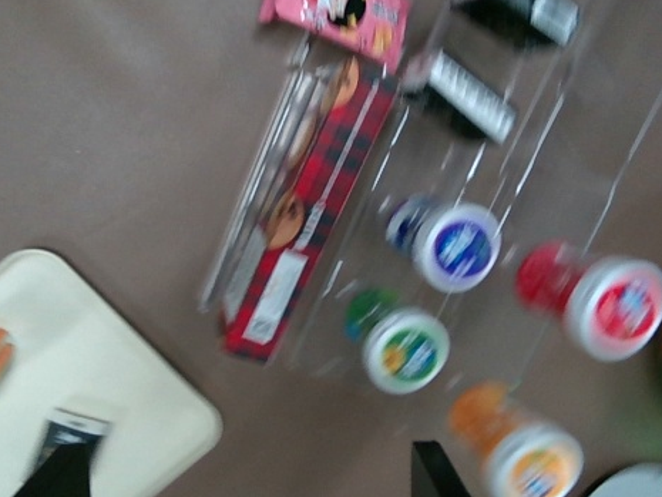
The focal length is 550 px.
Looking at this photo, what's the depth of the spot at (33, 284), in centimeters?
Approx. 47.8 cm

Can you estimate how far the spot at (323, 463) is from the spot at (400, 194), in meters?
Approx. 0.298 m

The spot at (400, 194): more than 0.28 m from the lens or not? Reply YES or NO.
YES

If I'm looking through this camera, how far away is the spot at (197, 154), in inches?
Approx. 19.2 in

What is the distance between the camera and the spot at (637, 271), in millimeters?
Approx. 339 mm

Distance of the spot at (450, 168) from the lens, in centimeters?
Approx. 54.1 cm

